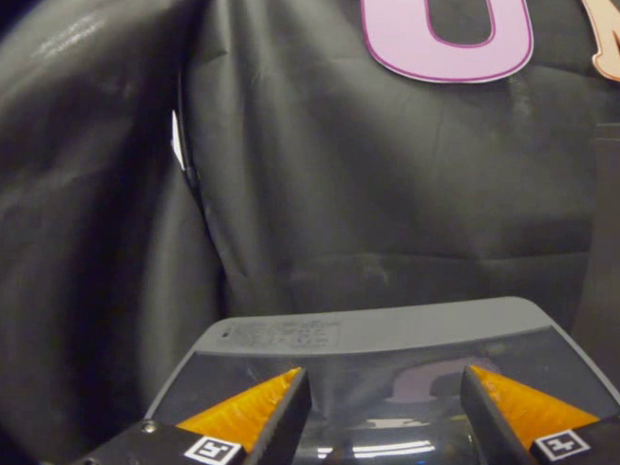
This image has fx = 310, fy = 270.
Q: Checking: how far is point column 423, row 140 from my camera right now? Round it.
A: The depth of point column 423, row 140 is 0.40 m.
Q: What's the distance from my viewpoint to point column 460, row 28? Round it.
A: The distance between the lens and point column 460, row 28 is 0.32 m.
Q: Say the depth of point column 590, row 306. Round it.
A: Point column 590, row 306 has a depth from the camera of 0.20 m.
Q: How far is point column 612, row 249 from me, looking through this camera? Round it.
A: The camera's distance to point column 612, row 249 comes out to 0.17 m.
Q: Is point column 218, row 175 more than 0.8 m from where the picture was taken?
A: nope
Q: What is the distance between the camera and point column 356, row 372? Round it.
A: Along the camera's viewing axis, point column 356, row 372 is 0.22 m out.
